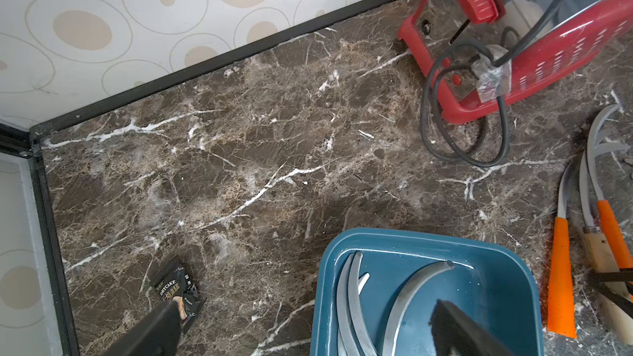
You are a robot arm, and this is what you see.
(1) Do you agree or disagree: the gripper isn't to the left of the small black snack packet near (173, 284) in the wrist camera image.
Solution: agree
(2) With pixel x growing to the right, is the small black snack packet near (173, 284)'s x-coordinate smaller or larger than the gripper's in the camera image?
Solution: smaller
